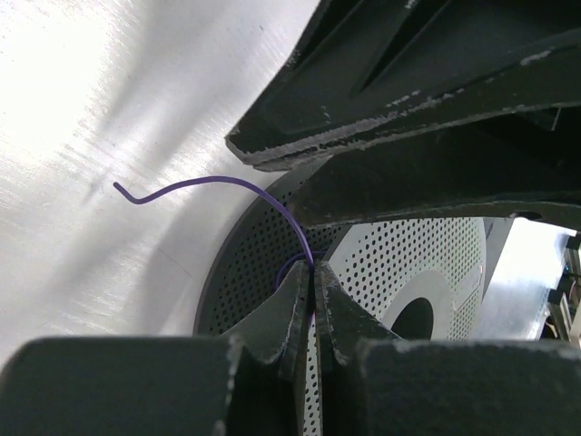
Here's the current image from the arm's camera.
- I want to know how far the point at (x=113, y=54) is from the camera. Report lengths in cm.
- Somewhere near 15.7 cm.
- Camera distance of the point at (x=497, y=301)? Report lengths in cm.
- The point at (x=497, y=301) sits about 55.3 cm away.
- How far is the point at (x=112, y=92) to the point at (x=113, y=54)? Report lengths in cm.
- Straight line: 1.4 cm.
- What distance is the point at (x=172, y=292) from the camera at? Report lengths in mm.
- It's 195 mm away.
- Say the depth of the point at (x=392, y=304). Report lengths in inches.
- Around 7.9 in.
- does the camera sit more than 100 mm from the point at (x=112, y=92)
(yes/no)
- yes
